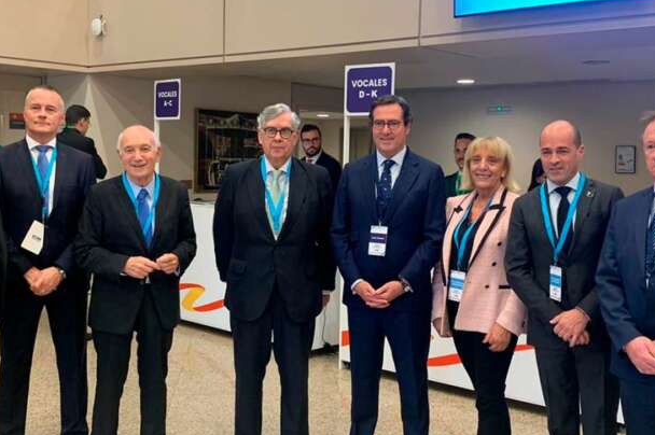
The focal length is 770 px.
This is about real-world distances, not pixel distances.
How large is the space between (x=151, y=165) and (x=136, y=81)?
498 centimetres

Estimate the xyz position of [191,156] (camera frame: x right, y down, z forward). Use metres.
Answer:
(-1.48, -0.66, 8.34)

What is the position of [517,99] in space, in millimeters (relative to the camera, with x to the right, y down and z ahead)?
(2242, -1393, 9166)

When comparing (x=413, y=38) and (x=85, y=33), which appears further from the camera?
(x=85, y=33)

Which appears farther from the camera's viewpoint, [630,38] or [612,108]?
[612,108]

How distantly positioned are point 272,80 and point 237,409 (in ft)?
19.0

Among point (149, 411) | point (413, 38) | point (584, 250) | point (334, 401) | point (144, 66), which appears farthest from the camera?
point (144, 66)

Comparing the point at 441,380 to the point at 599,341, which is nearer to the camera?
the point at 599,341

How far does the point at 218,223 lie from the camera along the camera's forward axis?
3690 mm

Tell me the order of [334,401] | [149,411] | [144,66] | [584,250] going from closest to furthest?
[584,250], [149,411], [334,401], [144,66]

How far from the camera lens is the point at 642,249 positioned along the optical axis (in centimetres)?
267

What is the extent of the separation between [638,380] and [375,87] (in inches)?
120

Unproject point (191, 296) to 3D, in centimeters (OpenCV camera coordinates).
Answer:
(-120, 70, 680)

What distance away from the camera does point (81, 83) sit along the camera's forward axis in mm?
7784

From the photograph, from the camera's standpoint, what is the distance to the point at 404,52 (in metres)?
5.97

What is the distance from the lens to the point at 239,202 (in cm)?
354

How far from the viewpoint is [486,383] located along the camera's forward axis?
3.28 m

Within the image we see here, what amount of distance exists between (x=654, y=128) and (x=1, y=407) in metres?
3.02

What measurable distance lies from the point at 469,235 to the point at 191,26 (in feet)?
14.7

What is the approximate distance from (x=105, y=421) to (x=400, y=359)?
137 cm

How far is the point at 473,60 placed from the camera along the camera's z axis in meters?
6.60

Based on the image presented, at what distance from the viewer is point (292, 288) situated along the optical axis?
11.6 ft

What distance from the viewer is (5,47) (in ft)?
22.9
